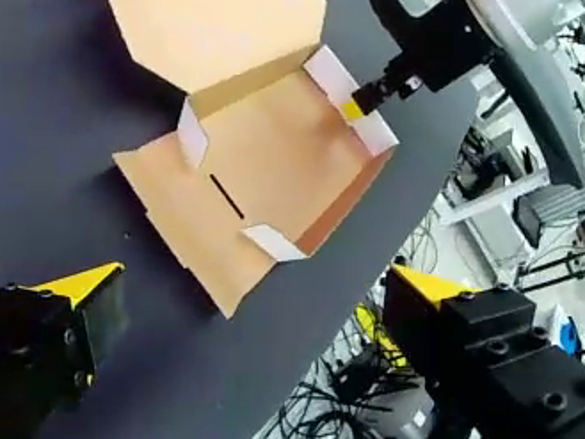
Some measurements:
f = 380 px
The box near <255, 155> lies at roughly 330 mm from the camera.
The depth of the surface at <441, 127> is 547 mm.
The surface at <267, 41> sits 320 mm from the camera.
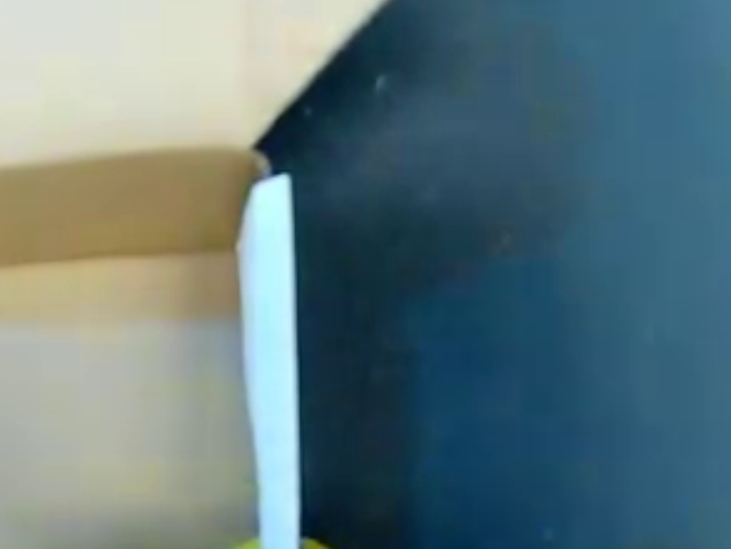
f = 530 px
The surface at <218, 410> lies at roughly 106 mm from the camera.
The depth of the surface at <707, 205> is 138 mm.
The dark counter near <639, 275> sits 129 mm from the camera.
